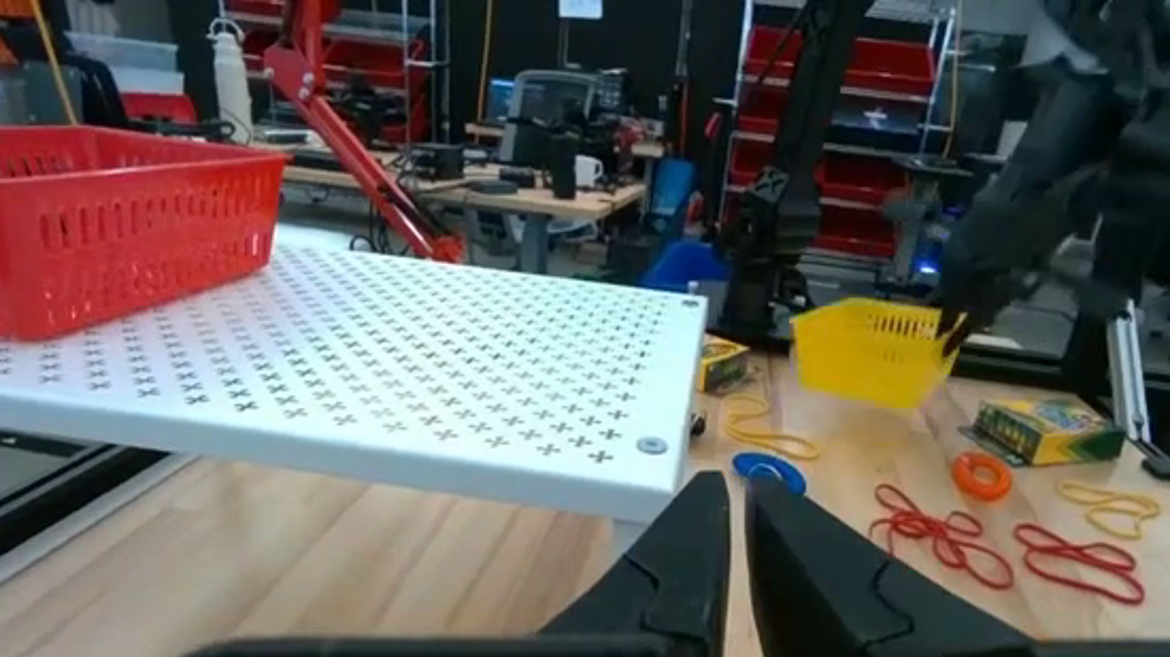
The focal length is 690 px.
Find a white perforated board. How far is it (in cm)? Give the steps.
Location: (469, 381)
Edge pixels: (95, 327), (687, 412)
Apparent size = sqrt((687 - 95)^2 + (412 - 327)^2) = 598 px
Physical size: about 22.8 cm
Depth = focal length * physical size / apparent size = 690 * 22.8 / 598 = 26.3 cm
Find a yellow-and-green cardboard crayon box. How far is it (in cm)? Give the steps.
Location: (1056, 432)
Edge pixels: (981, 432), (1122, 432)
Apparent size = 1122 - 981 = 141 px
Physical size: about 11.6 cm
Depth = focal length * physical size / apparent size = 690 * 11.6 / 141 = 56.8 cm
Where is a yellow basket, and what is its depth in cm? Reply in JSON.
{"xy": [871, 343], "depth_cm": 56.4}
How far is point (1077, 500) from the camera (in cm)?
51.4
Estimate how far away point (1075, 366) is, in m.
0.730
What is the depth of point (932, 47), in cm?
368.4
